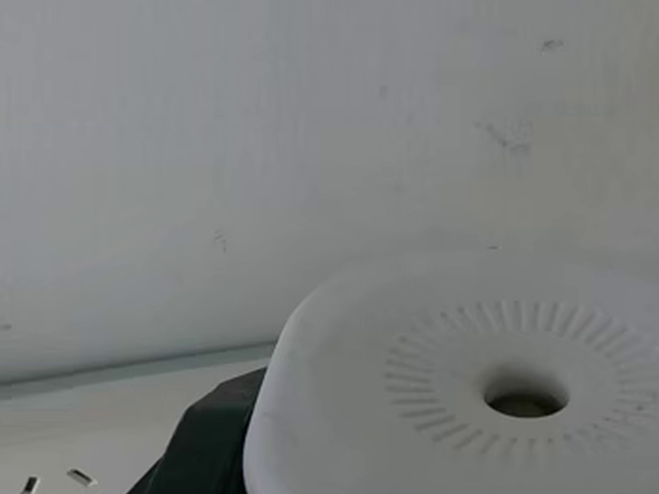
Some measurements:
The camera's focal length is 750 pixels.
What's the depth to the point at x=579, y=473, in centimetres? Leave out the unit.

6.0

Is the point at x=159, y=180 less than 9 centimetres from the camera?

No.

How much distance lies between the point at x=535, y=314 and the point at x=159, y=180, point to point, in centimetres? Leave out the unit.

15.7

